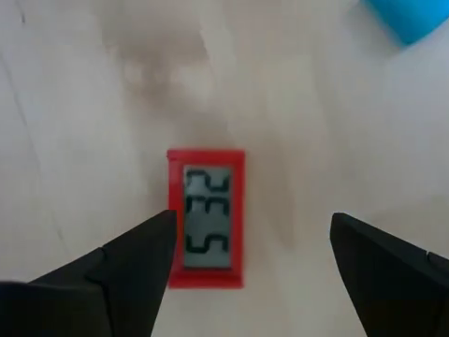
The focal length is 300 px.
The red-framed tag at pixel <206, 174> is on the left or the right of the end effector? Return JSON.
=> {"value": "left"}
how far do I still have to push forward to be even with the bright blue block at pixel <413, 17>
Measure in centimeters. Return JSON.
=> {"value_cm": 5.2}
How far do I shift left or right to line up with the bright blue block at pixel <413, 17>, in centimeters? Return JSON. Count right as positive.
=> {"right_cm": 7.4}
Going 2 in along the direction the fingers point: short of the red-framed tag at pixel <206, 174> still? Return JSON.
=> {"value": false}
